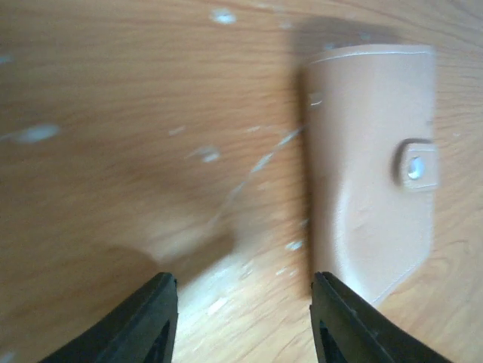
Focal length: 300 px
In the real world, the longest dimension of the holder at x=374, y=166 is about 11.4 centimeters.
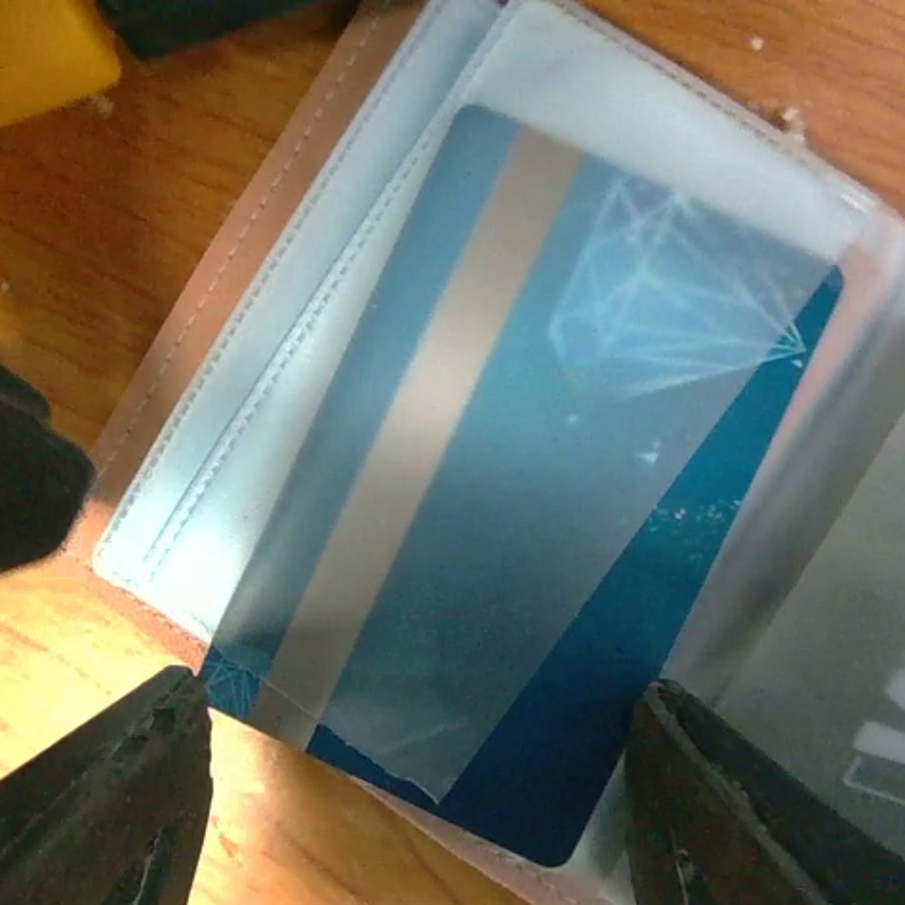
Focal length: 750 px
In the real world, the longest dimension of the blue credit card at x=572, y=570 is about 8.5 centimeters.
